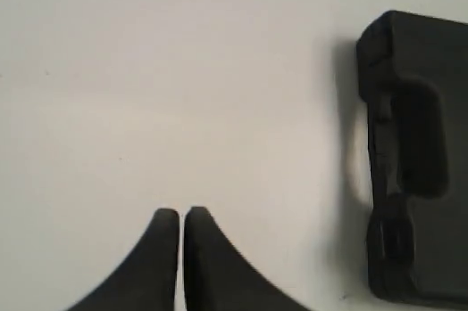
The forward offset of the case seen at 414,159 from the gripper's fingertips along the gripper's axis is 25.7 cm.
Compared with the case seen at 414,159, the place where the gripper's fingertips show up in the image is lower.
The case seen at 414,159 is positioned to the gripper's right.
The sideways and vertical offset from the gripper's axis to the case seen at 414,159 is 20.3 cm to the right and 8.1 cm down.
